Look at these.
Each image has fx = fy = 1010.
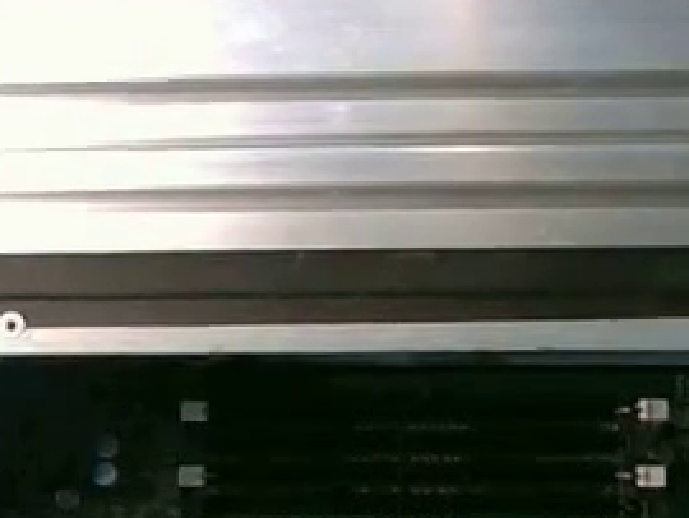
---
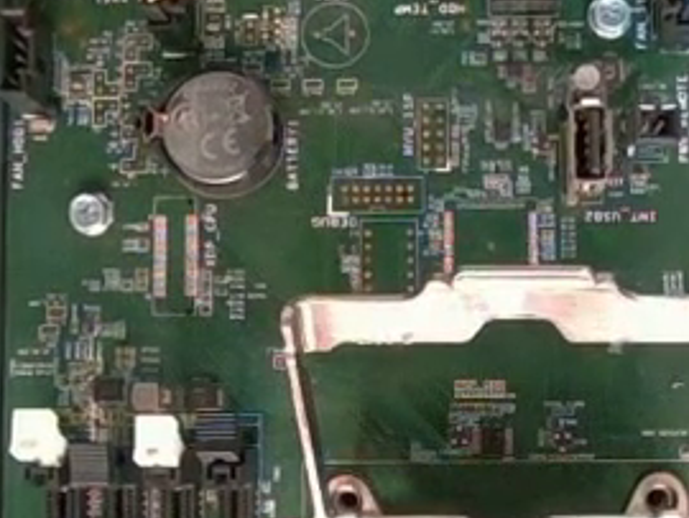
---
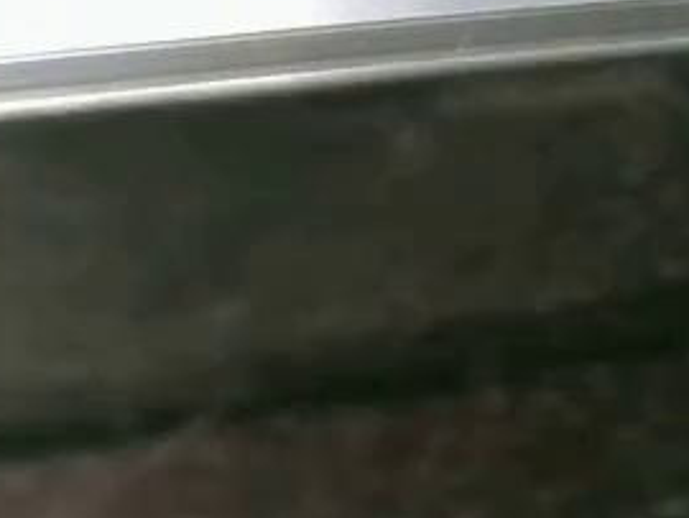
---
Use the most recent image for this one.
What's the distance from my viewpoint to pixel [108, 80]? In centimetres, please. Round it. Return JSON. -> {"estimate_cm": 21}
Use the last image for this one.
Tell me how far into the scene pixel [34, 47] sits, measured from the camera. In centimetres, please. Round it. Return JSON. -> {"estimate_cm": 21}
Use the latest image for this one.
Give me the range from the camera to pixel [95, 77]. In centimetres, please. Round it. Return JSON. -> {"estimate_cm": 21}
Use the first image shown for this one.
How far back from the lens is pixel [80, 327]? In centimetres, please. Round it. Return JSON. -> {"estimate_cm": 19}
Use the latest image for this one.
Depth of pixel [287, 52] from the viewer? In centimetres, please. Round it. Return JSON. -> {"estimate_cm": 22}
